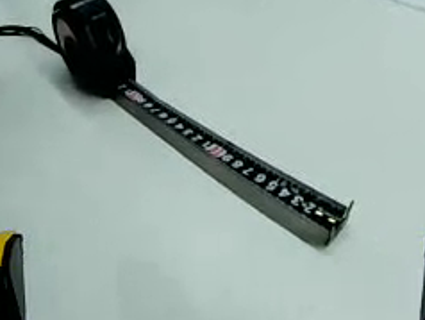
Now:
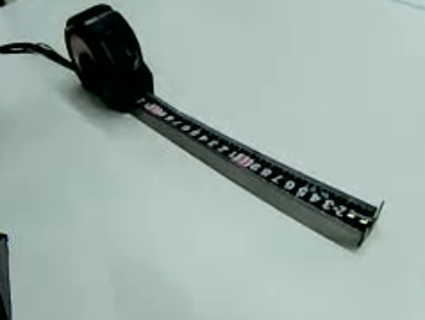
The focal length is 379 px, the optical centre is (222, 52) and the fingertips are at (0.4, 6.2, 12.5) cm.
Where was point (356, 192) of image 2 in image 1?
[329, 189]
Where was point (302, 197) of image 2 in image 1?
[272, 191]
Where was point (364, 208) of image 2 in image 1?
[333, 206]
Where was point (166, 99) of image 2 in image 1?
[147, 86]
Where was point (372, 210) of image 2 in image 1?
[341, 209]
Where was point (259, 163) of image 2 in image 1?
[232, 154]
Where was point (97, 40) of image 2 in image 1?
[81, 24]
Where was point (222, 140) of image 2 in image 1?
[196, 129]
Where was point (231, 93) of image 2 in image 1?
[212, 84]
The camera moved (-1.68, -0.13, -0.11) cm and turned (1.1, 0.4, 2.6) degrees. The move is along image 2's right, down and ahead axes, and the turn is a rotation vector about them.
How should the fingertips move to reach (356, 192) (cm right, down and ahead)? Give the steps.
In image 1: (329, 189)
Lens distortion: too large to triangulate
Depth: about 23.6 cm
Right of the camera: about 9.1 cm
Down from the camera: about 9.6 cm
Offset = (right, down, depth) - fingertips = (9.1, 9.6, 23.6) - (0.4, 6.2, 12.5) = (8.7, 3.4, 11.1) cm
Between the fingers? no
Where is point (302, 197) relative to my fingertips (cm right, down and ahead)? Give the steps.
In image 1: (272, 191)
Lens distortion: too large to triangulate
Depth: about 22.7 cm
Right of the camera: about 5.1 cm
Down from the camera: about 9.3 cm
Offset = (right, down, depth) - fingertips = (5.1, 9.3, 22.7) - (0.4, 6.2, 12.5) = (4.7, 3.1, 10.2) cm
Between the fingers? no
